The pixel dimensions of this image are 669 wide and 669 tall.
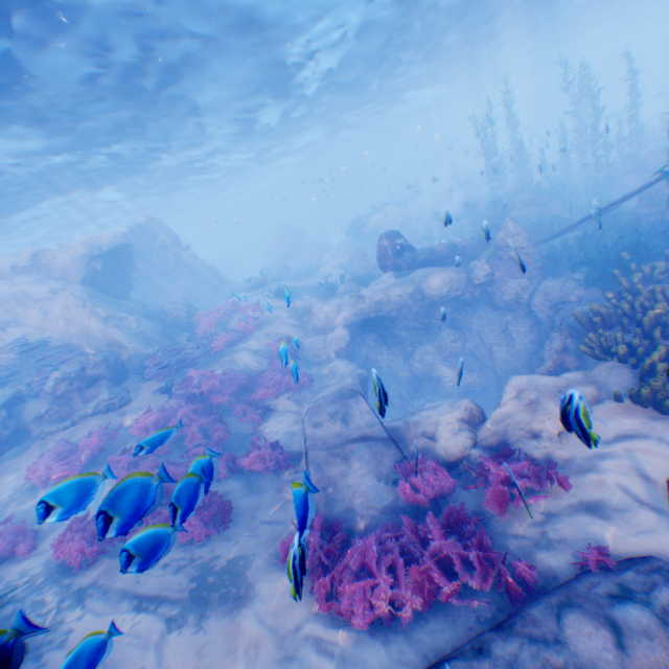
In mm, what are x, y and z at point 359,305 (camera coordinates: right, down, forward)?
(1269, -1485, 17281)

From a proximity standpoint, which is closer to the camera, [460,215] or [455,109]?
[460,215]

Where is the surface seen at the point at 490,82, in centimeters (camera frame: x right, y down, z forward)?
(2194, -3545, 4697)

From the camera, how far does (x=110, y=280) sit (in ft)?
60.4

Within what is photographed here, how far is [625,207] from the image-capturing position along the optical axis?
672 inches

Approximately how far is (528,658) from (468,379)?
13.0 meters

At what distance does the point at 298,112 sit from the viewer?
25922 millimetres

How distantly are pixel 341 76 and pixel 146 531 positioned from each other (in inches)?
1057

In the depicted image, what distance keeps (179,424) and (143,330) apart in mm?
11753

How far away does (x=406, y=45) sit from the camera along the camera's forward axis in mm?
21359

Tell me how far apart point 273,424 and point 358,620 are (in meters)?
7.35

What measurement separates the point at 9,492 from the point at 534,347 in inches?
698

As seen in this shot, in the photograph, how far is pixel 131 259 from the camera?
1967 centimetres

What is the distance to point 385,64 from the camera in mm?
23188

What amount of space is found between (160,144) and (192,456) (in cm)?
2045

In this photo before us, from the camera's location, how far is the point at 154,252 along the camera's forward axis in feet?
82.9

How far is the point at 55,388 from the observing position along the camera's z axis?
1157 centimetres

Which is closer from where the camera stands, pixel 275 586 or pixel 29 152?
pixel 275 586

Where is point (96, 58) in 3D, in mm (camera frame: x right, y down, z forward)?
(-8109, -9428, 11406)

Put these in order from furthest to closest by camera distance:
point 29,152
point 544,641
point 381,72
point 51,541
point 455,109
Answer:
point 455,109 > point 381,72 > point 29,152 > point 51,541 > point 544,641

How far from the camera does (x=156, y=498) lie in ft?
11.0

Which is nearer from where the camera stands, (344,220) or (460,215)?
(460,215)

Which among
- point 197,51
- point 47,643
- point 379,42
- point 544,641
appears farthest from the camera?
point 379,42
